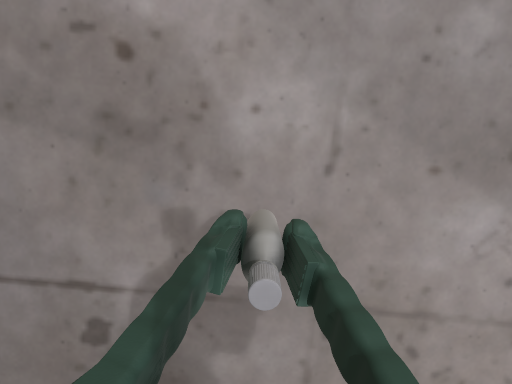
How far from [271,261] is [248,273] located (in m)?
0.01

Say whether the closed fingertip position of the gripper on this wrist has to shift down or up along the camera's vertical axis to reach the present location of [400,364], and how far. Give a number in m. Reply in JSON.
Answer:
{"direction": "down", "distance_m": 0.024}

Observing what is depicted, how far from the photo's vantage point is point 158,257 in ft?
0.88

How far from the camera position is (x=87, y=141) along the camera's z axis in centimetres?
25.7

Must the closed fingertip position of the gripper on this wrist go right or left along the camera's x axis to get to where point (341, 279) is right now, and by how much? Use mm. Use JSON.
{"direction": "right", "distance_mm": 33}

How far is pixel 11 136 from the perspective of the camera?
0.842ft

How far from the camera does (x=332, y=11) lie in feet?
0.81

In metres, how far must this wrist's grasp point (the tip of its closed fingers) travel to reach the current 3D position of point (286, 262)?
0.02

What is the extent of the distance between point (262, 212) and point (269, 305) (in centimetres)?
8.0

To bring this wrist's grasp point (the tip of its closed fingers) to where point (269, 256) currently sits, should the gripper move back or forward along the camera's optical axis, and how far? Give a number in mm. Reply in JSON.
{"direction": "back", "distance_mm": 32}

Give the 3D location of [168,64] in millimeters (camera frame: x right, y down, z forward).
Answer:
(-74, -108, 251)

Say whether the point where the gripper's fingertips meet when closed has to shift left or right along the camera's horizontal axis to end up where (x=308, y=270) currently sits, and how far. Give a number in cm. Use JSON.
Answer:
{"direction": "right", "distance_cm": 2.0}

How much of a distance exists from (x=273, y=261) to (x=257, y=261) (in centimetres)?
1.1

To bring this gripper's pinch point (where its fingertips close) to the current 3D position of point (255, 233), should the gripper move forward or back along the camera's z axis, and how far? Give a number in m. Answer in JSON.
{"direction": "back", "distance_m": 0.021}

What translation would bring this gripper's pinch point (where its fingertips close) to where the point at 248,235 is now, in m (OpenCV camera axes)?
(-0.008, -0.004, -0.013)

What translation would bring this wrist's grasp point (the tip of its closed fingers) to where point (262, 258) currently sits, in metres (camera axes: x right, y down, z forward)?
(-0.001, 0.004, -0.033)

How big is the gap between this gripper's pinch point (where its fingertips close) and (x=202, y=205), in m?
0.10

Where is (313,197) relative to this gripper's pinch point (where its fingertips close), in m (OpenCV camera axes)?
(0.047, -0.023, 0.089)

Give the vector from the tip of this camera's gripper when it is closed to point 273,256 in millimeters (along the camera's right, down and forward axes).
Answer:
(4, 3, -30)

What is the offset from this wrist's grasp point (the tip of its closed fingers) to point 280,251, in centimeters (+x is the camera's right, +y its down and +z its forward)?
(0.8, 0.2, -2.5)
